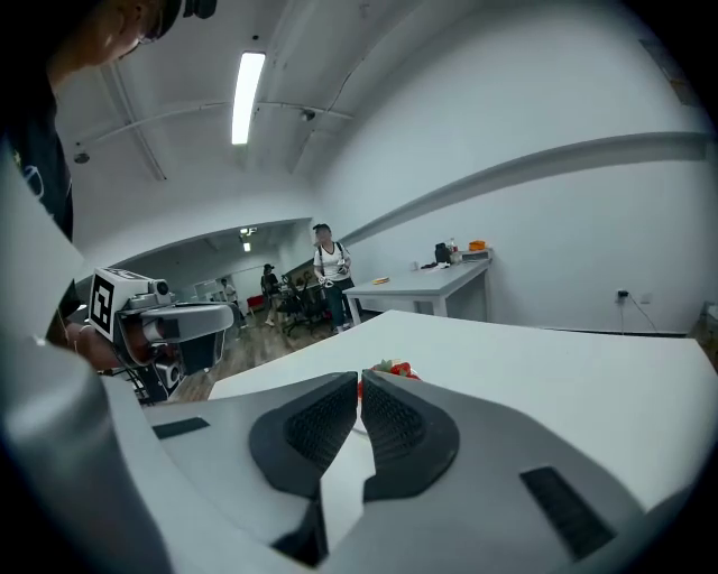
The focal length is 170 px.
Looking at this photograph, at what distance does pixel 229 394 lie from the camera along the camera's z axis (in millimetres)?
288

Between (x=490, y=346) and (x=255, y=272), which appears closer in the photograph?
(x=490, y=346)

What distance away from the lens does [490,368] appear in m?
0.211

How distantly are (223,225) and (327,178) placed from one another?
6.397ft

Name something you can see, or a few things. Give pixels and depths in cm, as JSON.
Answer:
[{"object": "strawberries", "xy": [393, 369], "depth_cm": 24.8}]

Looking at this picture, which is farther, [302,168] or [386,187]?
[302,168]

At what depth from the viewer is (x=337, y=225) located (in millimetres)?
2884

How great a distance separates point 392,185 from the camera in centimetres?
179.4

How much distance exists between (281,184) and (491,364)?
3.755 meters

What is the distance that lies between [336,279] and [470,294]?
1.575 metres

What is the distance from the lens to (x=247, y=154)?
6.791 ft

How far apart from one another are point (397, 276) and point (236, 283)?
5.261 m

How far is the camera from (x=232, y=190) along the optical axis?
2314mm

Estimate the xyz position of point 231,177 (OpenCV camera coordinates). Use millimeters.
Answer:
(-2264, -1910, 2269)

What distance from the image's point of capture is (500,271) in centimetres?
125.3

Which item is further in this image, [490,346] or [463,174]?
[463,174]

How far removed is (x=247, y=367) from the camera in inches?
77.55

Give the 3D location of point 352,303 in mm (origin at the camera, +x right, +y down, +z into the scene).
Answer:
(-68, 169, 1612)
